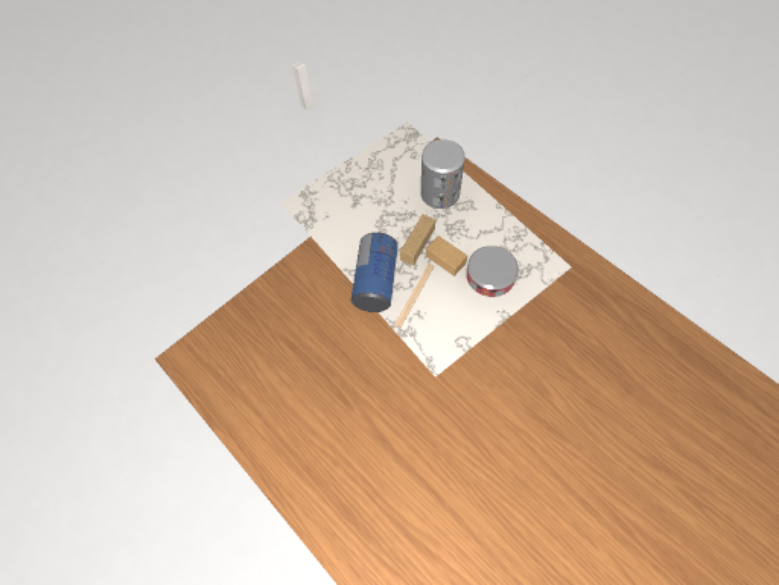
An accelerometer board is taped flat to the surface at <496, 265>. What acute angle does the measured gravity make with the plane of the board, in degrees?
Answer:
90°
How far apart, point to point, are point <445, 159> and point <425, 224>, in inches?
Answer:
5 inches
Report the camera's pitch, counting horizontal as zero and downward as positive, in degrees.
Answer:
63°
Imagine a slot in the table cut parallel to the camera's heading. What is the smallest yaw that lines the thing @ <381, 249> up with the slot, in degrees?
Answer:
10°
